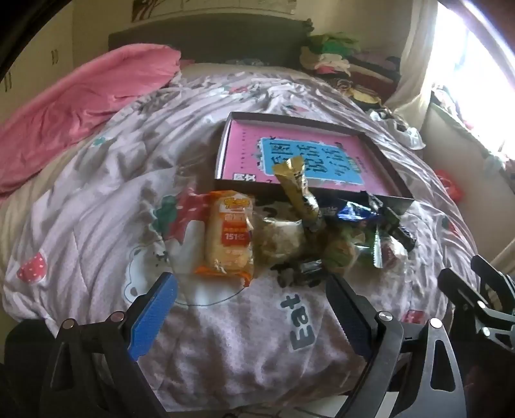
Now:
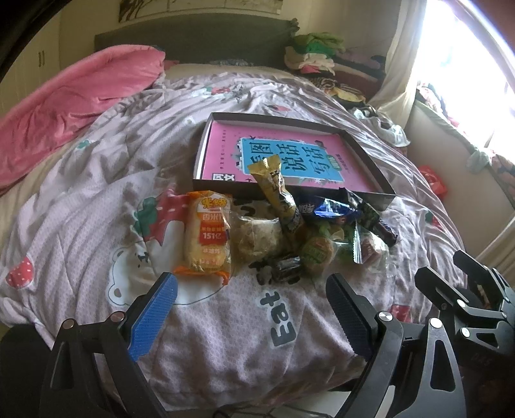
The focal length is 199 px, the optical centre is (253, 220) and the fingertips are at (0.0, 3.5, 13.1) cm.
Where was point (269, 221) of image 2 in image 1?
[292, 223]
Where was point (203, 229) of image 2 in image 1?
[225, 230]
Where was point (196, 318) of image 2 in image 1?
[215, 320]
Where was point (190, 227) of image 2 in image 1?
[212, 227]
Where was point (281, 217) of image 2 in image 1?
[304, 219]
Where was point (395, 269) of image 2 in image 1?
[412, 274]
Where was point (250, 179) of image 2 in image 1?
[272, 179]
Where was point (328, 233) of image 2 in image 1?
[349, 236]
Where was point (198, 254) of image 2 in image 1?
[220, 255]
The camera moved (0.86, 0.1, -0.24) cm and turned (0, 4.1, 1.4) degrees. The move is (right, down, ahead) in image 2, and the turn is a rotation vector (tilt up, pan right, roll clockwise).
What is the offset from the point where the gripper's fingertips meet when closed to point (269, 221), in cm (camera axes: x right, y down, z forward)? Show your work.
Match in image 1: (292, 223)
Lens distortion: small
Corrected for the turn = (292, 223) rotated by (0, -4.1, -1.4) degrees = (277, 222)
Shift in x = 277 - 269 = 8 px, too small to triangulate
Depth: about 19.5 cm
Right of the camera = (x - centre x) * depth / focal length = (269 - 253) * 19.5 / 199 = 1.6 cm
Down from the camera = (y - centre y) * depth / focal length = (221 - 220) * 19.5 / 199 = 0.1 cm
Offset = (right, down, depth) - fingertips = (1.6, 0.1, 19.5) - (0.0, 3.5, 13.1) = (1.6, -3.4, 6.4) cm
Is that point where the fingertips would close? no
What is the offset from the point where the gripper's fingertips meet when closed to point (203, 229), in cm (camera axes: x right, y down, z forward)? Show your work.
Match in image 1: (225, 230)
Lens distortion: small
Corrected for the turn = (225, 230) rotated by (0, -4.1, -1.4) degrees = (211, 231)
Shift in x = 211 - 203 = 8 px, too small to triangulate
Depth: about 18.1 cm
Right of the camera = (x - centre x) * depth / focal length = (203 - 253) * 18.1 / 199 = -4.5 cm
Down from the camera = (y - centre y) * depth / focal length = (229 - 220) * 18.1 / 199 = 0.8 cm
Offset = (right, down, depth) - fingertips = (-4.5, 0.8, 18.1) - (0.0, 3.5, 13.1) = (-4.5, -2.7, 5.0) cm
Is that point where the fingertips would close? no
